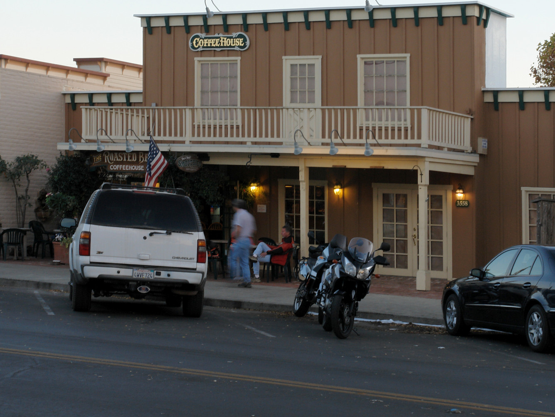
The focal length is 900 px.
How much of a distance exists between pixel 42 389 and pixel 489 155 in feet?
50.6

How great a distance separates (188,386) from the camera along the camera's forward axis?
341 inches

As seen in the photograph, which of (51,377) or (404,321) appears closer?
(51,377)

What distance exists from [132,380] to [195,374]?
72 centimetres

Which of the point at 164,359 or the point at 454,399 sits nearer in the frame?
the point at 454,399

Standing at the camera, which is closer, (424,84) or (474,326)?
(474,326)

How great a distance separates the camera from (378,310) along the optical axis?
620 inches

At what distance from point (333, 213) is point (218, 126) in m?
3.72

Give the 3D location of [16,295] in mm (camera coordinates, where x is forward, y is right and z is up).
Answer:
(16591, -4755, -1587)

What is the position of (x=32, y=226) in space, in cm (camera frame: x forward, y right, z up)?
(2426, -656, -46)

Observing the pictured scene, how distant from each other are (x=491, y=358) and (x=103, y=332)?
5075 millimetres

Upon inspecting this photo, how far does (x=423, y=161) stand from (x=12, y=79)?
12342 millimetres

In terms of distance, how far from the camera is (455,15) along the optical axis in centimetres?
2127

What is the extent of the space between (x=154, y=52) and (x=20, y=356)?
1563 cm

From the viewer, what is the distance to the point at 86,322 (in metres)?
13.2

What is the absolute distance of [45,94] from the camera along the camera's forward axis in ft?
85.8

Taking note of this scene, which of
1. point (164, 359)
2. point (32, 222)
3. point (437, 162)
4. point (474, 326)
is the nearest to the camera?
point (164, 359)

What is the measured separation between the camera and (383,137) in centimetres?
2009

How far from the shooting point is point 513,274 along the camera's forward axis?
12.4 m

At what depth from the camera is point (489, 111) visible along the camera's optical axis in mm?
21537

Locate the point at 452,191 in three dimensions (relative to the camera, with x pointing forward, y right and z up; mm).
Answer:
(21763, 4270, 417)

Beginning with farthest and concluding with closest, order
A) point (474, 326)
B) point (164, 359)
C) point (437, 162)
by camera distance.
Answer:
point (437, 162)
point (474, 326)
point (164, 359)

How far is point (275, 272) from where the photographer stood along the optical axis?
824 inches
